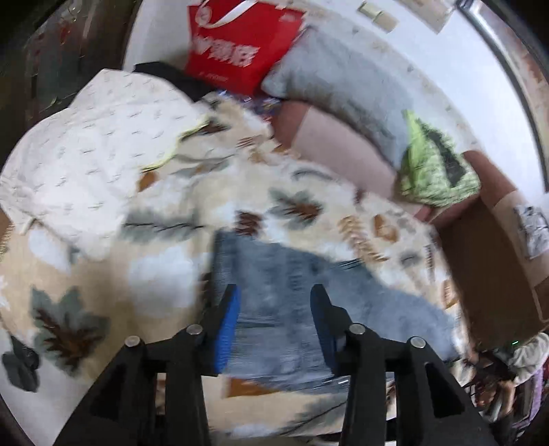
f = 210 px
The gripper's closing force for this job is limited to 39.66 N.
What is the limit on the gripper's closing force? The closing force is limited to 39.66 N.
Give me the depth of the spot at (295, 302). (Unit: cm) 24.9
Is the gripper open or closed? It is open
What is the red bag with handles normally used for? Carrying things
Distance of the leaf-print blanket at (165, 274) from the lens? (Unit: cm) 22.7
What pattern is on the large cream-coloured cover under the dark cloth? It has a print of leaves in grey, brown and orange tones.
